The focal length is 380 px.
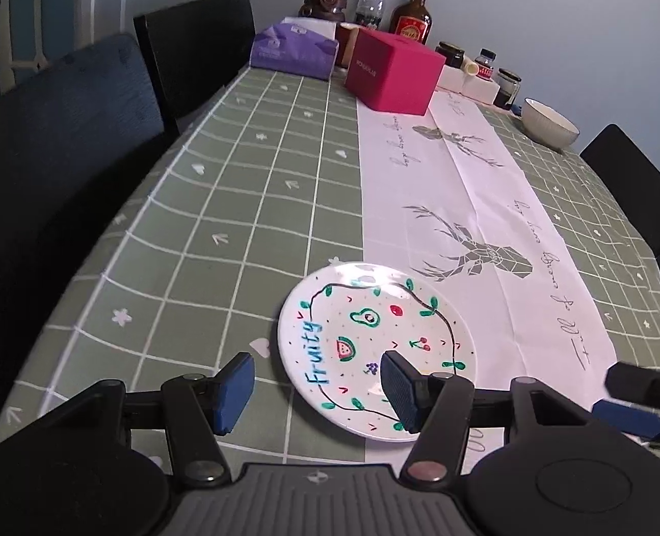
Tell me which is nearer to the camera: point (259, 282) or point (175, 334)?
point (175, 334)

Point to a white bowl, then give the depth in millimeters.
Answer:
(551,123), 669 millimeters

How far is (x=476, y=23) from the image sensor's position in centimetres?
75.7

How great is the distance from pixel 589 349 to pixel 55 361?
461 millimetres

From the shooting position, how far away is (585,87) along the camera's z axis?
32.36 inches

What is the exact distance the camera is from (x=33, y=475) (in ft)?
0.147

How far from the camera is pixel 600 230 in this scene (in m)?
0.520

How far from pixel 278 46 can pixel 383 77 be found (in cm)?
20.2

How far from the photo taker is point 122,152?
0.343 meters

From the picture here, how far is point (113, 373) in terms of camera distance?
0.673 ft

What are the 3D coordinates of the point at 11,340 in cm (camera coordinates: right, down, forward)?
(-21.8, 5.0, 19.0)

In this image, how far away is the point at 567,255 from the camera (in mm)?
430

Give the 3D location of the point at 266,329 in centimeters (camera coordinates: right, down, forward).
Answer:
(-4.3, 4.2, 25.8)

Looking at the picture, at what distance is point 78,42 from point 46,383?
1.145 meters

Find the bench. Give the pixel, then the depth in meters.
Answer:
(34, 176), 0.228 meters

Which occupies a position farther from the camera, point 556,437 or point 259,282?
point 259,282

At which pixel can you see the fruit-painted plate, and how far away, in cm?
[369, 337], 26.8 cm

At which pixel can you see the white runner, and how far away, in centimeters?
(483, 215), 43.6 centimeters

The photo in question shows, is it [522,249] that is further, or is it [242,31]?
[242,31]

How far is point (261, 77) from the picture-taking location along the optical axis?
587 mm

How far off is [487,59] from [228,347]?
2.977ft
